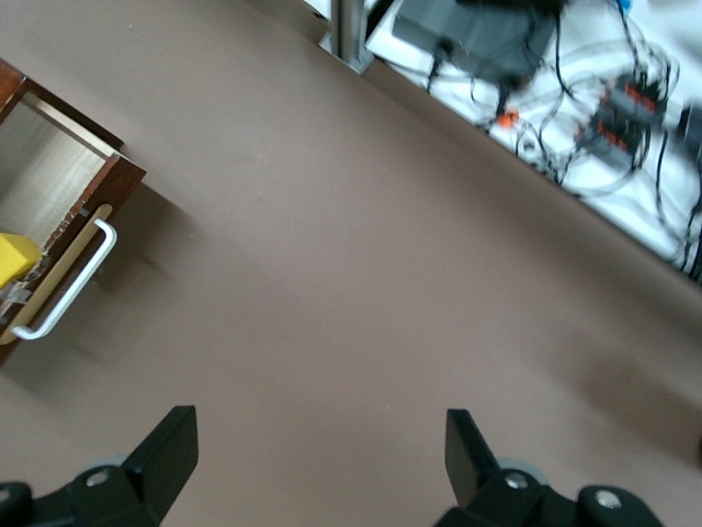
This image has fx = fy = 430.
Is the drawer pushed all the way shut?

No, the drawer is open enough to see inside it.

Is the distance from the camera to the handle at pixel (71, 286) greater than the distance to pixel (444, 210)? Yes or no?

no

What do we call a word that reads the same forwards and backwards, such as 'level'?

A word that reads the same both ways is called a palindrome.

Determine whether the block at pixel (14, 258) or pixel (78, 123) is closer to the camera.

the block at pixel (14, 258)

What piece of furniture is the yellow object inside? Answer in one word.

Drawer

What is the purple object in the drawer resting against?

The object there is yellow, not purple.

